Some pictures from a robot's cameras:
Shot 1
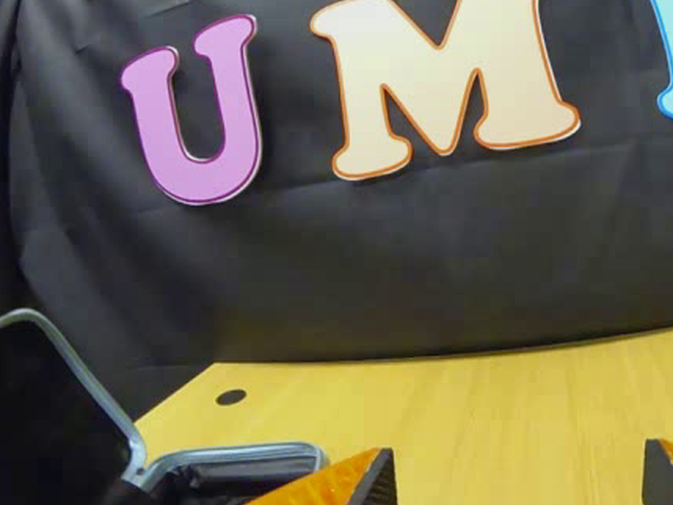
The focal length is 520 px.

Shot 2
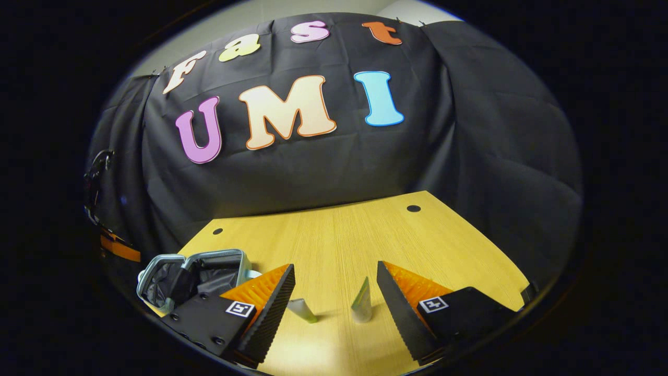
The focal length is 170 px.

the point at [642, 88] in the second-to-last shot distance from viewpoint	57.1 centimetres
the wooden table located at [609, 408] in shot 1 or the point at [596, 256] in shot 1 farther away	the point at [596, 256] in shot 1
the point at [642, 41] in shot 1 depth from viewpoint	55.8 centimetres
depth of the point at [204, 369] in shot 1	94.7 centimetres
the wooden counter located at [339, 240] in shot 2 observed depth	50.0 centimetres
